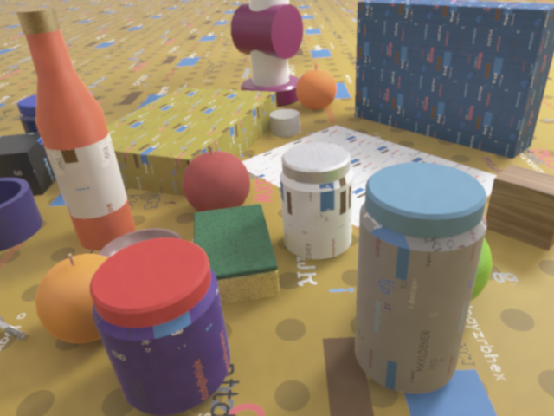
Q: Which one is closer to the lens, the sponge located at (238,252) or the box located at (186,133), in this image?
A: The sponge.
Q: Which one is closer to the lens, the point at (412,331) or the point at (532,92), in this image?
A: The point at (412,331).
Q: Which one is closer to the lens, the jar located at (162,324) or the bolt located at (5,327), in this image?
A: The jar.
